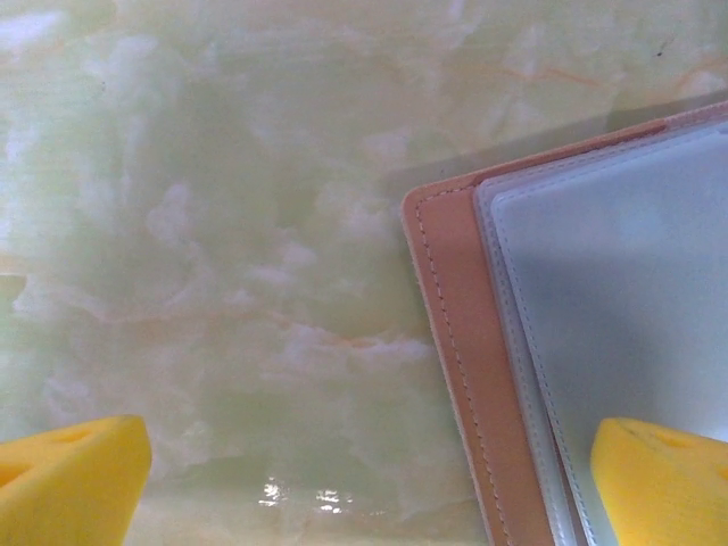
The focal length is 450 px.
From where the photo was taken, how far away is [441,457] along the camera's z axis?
4.14 inches

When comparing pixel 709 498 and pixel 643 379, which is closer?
pixel 709 498

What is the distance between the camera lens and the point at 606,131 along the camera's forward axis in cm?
10.2

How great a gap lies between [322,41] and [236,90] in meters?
0.024

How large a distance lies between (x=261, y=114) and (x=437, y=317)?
6.4 cm

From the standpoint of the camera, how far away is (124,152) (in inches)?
4.33

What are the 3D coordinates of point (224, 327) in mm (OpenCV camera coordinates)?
(-34, 13, 109)

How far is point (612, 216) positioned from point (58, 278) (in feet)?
0.430

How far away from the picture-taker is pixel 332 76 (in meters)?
0.106

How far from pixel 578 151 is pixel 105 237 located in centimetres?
11.3

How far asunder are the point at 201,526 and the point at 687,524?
102 mm

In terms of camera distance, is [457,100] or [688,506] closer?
[688,506]

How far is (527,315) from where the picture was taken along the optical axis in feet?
0.317

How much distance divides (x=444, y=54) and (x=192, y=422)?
107 millimetres

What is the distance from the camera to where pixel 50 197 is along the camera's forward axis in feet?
0.365

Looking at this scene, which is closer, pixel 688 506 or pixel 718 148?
pixel 688 506

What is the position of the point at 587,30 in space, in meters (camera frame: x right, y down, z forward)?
(0.052, -0.056, 0.102)

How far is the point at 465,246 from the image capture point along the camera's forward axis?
0.320 ft

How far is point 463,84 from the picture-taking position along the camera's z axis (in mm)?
104

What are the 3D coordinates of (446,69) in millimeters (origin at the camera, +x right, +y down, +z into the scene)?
(19, -48, 104)

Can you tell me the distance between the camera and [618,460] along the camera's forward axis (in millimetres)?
83
